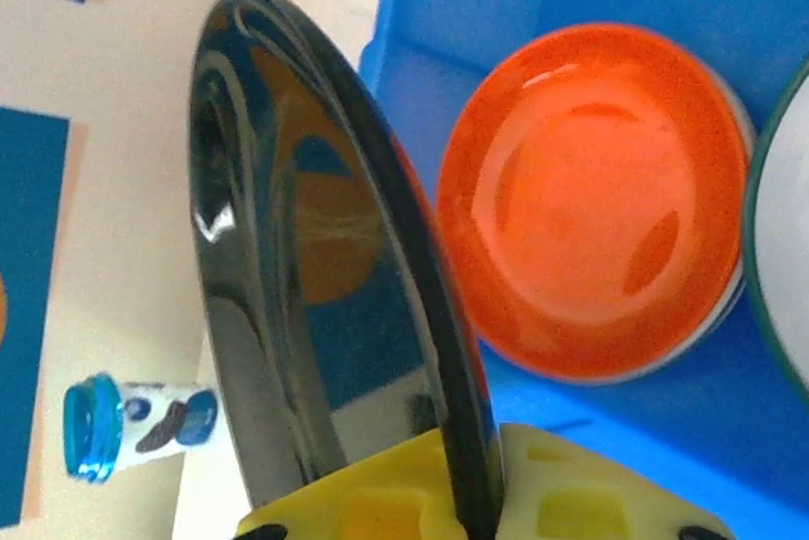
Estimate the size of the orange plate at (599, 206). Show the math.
Real size ≈ 14.9 cm
Edge pixels: (576, 382), (605, 24)
Size in pixels = √((605 − 576)² + (382 − 24)²) = 359 px
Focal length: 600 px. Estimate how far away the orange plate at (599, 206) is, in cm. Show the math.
Distance = focal length × real size / size in pixels = 600 × 14.9 / 359 = 24.9 cm
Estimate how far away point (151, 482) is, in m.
0.670
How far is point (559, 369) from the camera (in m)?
0.258
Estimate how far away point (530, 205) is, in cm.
28.1
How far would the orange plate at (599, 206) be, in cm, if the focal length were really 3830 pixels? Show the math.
Distance = focal length × real size / size in pixels = 3830 × 14.9 / 359 = 159.0 cm
